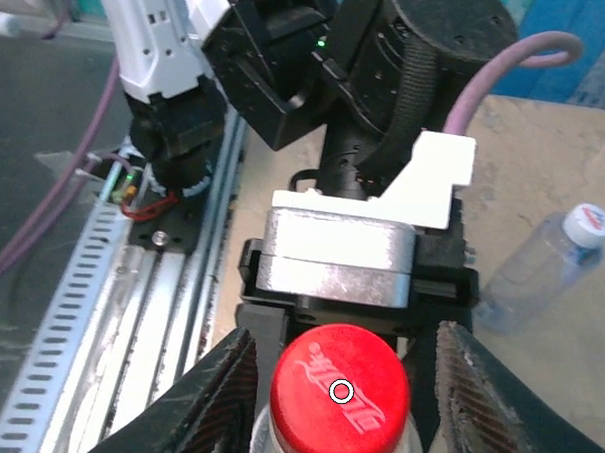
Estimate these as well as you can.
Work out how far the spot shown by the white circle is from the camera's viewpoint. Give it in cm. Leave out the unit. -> 7.9
